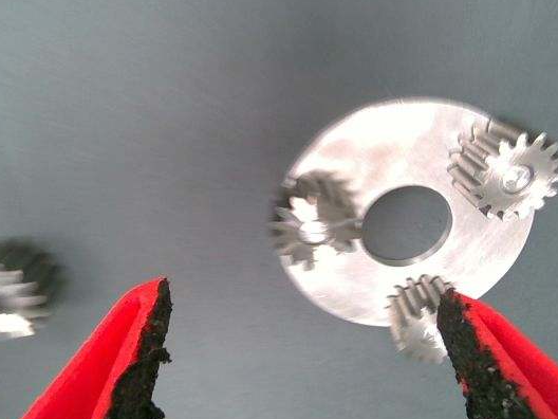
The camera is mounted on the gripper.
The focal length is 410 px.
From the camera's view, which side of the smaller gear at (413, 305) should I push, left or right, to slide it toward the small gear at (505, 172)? left
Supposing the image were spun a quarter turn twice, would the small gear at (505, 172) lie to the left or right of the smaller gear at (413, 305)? left
